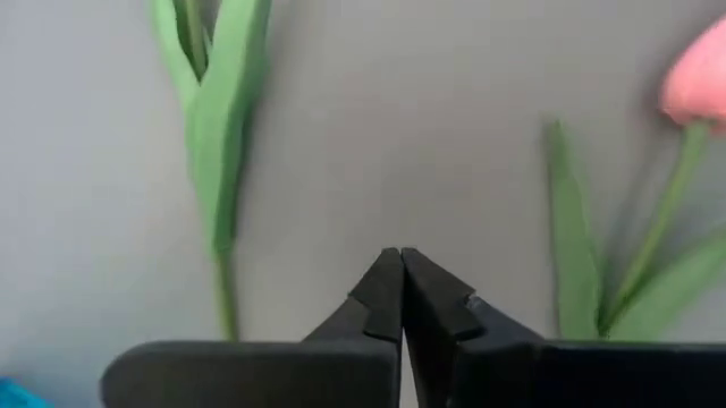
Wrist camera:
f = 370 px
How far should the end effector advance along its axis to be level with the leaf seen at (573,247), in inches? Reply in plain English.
To be level with the leaf seen at (573,247), the gripper must still advance 1.0 inches.
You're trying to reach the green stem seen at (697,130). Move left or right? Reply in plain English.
In this image, the green stem seen at (697,130) sits on the gripper's right.
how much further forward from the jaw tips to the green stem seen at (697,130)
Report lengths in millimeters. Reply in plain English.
The forward offset of the green stem seen at (697,130) from the gripper's fingertips along the approach axis is 28 millimeters.
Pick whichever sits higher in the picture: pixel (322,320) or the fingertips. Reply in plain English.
The fingertips are higher in the picture.
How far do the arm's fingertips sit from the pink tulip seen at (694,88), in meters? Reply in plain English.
The pink tulip seen at (694,88) sits 0.106 meters from the gripper's fingertips.
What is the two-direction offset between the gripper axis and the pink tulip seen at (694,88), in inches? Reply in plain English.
To center the pink tulip seen at (694,88) on the tool axis, the gripper moves 3.6 inches right and 2.0 inches up.
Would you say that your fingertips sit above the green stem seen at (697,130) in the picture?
No.
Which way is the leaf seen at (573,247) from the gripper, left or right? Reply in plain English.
To reach the leaf seen at (573,247), the hand has to go right.
